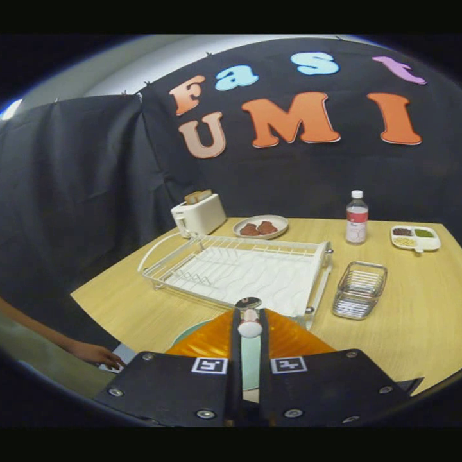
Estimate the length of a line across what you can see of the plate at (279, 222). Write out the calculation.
Physical size ≈ 21.9 cm
Opposite edges: (233, 227), (287, 227)
Size in the image = 287 - 233 = 54 px
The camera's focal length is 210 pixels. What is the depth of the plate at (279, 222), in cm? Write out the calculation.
Distance from the camera = focal length × physical size / size in the image = 210 × 21.9 / 54 = 85.2 cm
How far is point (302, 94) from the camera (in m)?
0.62
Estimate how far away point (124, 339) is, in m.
0.38
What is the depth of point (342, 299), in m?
0.34
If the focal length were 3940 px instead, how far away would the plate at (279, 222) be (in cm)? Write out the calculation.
Distance from the camera = focal length × physical size / size in the image = 3940 × 21.9 / 54 = 1597.9 cm
